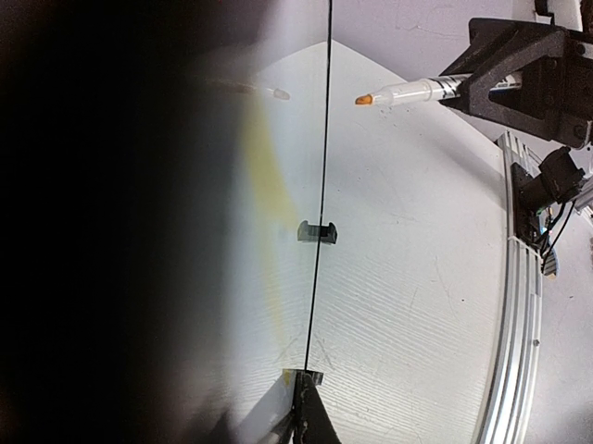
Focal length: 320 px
Of pixel 332,209 and pixel 384,44, which lies nearer to the camera?
Pixel 332,209.
is pixel 425,35 closer than 10 inches to the camera
Answer yes or no.
No.
For this image, is the camera closer to pixel 456,351 or not, when compared with pixel 407,186? Answer yes or no.
Yes.
Tell me the distance from the viewpoint to pixel 268,294.
11.7 inches.
From where this photo was taken, how far away is pixel 372,379?
11.7 inches.
Report the point-to-point distance between pixel 425,35 and pixel 384,44.
3.7 inches.
